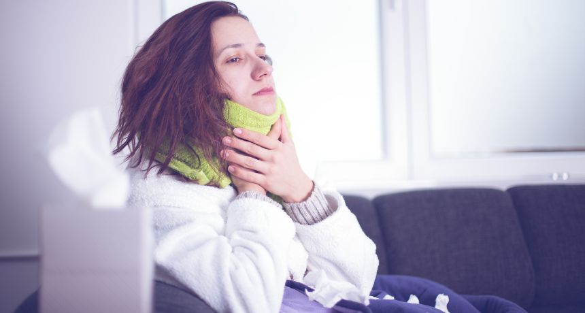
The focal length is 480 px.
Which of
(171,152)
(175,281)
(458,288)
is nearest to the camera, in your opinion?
(175,281)

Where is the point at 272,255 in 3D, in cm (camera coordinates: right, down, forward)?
(-4, 18, 86)

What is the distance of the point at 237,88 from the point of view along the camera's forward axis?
113 centimetres

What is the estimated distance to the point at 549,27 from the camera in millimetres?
2109

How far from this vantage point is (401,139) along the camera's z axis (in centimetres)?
200

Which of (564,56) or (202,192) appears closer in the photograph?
(202,192)

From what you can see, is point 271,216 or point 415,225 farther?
point 415,225

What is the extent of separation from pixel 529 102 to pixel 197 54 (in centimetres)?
160

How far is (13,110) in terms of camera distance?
174 centimetres

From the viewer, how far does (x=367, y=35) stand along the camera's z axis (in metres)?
2.03

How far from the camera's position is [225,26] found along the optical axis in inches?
45.3

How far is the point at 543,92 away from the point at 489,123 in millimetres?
276

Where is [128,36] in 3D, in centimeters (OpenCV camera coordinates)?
(-62, -45, 182)

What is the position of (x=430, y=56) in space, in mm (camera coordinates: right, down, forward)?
(594, -430, 2070)

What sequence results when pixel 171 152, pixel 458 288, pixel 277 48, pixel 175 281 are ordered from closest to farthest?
pixel 175 281 → pixel 171 152 → pixel 458 288 → pixel 277 48

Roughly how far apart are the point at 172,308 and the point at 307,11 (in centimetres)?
155

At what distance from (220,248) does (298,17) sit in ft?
4.52

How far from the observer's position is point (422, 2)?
2.02m

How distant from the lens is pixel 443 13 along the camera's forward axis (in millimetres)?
2070

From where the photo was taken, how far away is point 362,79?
6.64 ft

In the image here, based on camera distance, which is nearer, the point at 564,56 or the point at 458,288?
the point at 458,288

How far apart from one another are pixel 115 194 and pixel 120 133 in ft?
2.15

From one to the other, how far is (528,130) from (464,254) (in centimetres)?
82
